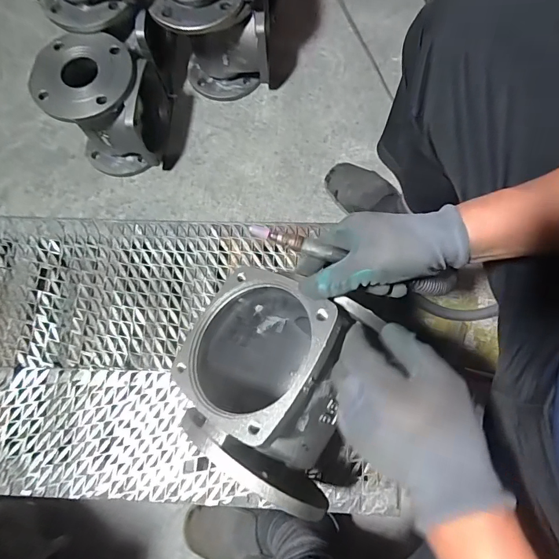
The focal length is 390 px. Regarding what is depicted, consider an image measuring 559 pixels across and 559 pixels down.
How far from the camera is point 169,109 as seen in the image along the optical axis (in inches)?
30.99

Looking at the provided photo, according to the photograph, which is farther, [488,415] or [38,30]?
[38,30]

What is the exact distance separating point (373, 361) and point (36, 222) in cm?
56.6

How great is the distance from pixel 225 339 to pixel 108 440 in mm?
247

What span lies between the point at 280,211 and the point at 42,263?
0.439 meters

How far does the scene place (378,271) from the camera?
13.71 inches

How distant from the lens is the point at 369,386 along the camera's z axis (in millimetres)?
293

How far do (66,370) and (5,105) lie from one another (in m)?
0.694

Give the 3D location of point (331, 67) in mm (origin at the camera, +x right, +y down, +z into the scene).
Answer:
(115, -471, 877)

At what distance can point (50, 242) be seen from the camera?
60.7cm

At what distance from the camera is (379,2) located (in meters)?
0.907

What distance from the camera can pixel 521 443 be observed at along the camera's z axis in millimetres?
361

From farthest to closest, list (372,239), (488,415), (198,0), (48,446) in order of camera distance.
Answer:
(198,0)
(48,446)
(488,415)
(372,239)

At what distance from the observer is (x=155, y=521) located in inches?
28.38

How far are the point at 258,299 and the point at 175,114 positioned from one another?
60.2cm

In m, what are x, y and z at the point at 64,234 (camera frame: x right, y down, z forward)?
(-0.332, -0.070, 0.609)

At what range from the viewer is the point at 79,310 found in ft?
1.918

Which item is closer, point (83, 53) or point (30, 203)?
point (83, 53)

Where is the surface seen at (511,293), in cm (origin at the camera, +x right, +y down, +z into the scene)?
(23.5, 1.4, 39.9)

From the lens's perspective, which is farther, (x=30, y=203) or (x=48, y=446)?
(x=30, y=203)

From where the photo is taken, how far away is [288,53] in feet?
2.971

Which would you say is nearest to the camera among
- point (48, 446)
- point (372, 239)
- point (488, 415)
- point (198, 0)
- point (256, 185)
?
point (372, 239)

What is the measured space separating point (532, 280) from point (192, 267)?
0.432 m
